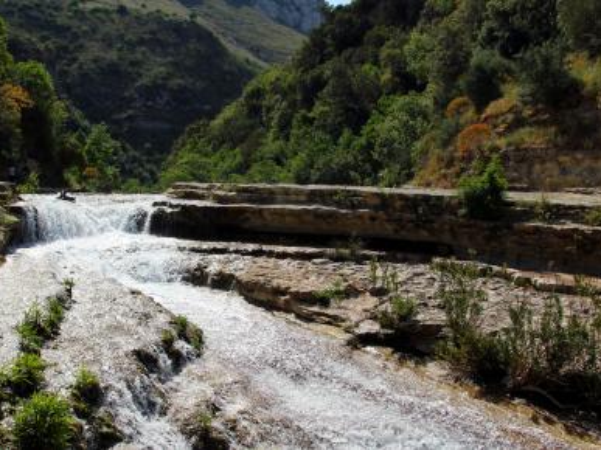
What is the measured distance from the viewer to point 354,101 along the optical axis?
53.2 metres

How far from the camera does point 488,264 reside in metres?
15.1

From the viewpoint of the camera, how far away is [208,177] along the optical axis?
62.2 m

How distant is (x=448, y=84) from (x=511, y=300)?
27008 mm

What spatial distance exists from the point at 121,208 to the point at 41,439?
572 inches

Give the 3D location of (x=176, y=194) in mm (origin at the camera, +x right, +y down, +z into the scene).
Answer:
(-4239, -1031, 21892)

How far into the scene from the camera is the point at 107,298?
11689mm

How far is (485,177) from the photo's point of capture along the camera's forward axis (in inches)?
631

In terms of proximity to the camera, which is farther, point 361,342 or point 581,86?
point 581,86

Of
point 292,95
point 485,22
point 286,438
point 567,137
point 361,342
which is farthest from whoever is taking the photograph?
point 292,95

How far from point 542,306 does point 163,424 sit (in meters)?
7.35

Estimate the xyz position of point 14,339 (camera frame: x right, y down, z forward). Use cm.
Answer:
(-396, 158, 879)

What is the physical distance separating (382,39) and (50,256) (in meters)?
50.3

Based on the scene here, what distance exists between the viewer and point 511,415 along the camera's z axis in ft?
29.9

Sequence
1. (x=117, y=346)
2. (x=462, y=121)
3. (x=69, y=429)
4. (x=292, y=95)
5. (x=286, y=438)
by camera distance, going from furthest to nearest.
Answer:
(x=292, y=95) → (x=462, y=121) → (x=117, y=346) → (x=286, y=438) → (x=69, y=429)

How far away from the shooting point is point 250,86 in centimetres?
7723

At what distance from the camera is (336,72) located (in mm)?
54185

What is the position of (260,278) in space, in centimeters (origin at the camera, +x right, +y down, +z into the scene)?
(-89, 118, 1421)

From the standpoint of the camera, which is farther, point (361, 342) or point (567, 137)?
point (567, 137)

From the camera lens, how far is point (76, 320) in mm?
10238

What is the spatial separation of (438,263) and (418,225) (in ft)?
9.92

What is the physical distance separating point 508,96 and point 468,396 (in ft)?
63.4
